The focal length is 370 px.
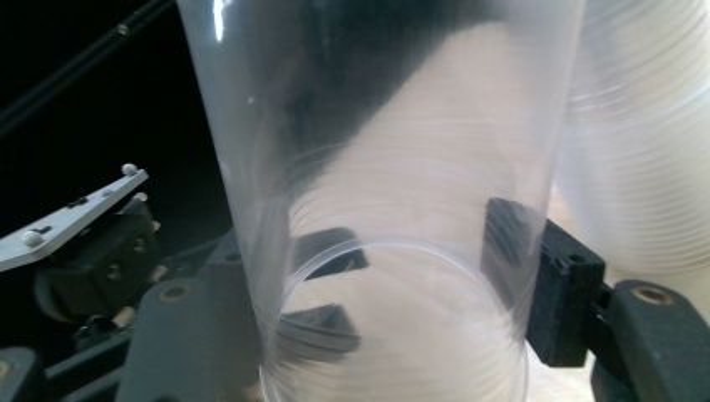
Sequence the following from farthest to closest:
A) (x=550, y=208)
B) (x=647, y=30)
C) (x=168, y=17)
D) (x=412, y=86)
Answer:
(x=168, y=17) > (x=550, y=208) > (x=647, y=30) > (x=412, y=86)

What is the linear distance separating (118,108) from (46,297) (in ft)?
3.492

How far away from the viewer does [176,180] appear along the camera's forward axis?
1105 mm

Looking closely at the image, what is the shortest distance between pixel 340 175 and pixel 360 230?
0.035 feet

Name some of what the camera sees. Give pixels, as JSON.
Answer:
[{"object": "single clear cup", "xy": [377, 208]}]

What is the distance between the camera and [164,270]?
190mm

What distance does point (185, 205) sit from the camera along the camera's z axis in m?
1.119

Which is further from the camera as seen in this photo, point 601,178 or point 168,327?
point 601,178

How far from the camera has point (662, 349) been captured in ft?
0.178

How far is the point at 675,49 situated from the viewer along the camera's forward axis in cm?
11.7

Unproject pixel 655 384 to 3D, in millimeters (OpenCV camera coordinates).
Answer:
(43, 26, 51)

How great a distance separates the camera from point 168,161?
1.090m

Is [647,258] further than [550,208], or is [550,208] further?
[550,208]

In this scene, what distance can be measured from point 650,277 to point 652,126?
0.290ft

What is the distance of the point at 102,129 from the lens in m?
0.998

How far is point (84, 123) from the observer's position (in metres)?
0.973

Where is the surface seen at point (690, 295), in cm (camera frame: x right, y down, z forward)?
(14.9, 4.2, 16.1)
